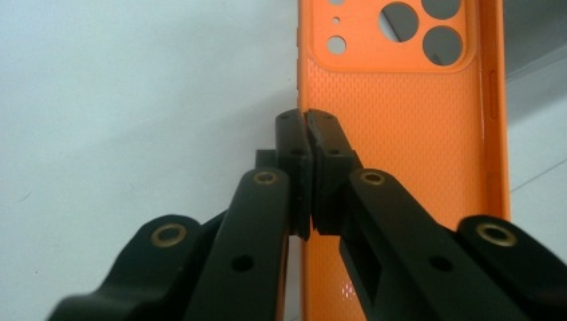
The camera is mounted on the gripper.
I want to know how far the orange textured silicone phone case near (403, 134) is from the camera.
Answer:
about 4.2 in
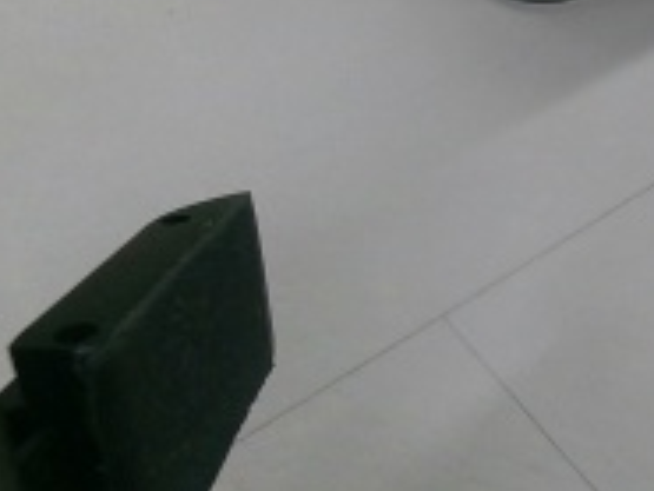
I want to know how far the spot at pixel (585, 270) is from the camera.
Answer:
about 6.8 in
